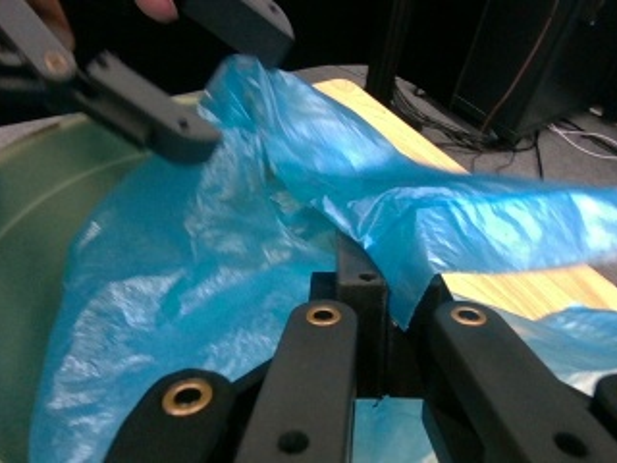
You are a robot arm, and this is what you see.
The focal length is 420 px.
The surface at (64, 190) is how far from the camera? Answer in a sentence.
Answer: The camera sees the surface at (64, 190) at a depth of 235 mm.
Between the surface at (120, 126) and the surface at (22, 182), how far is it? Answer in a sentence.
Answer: The vector from the surface at (22, 182) to the surface at (120, 126) has a length of 138 mm.
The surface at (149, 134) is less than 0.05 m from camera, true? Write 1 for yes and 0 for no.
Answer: 0
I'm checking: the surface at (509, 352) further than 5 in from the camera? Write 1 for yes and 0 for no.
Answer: 0
